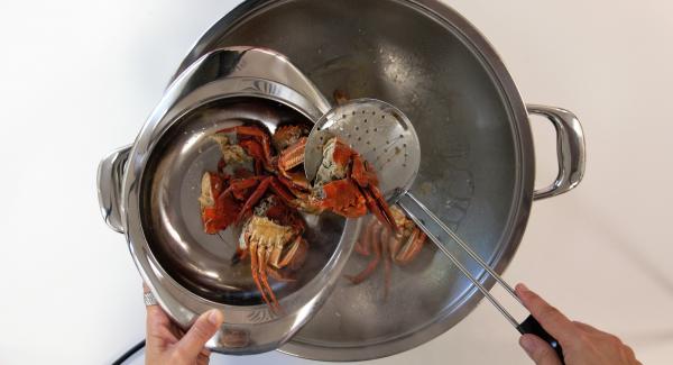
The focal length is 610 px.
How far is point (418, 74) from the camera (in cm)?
73.1
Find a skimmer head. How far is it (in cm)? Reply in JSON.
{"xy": [370, 142], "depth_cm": 60.8}
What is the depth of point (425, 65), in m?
0.72
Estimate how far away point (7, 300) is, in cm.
79.2
